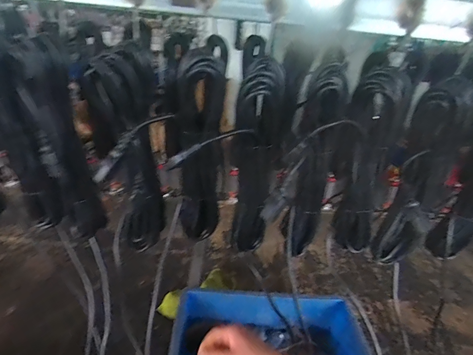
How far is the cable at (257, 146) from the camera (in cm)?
49.9
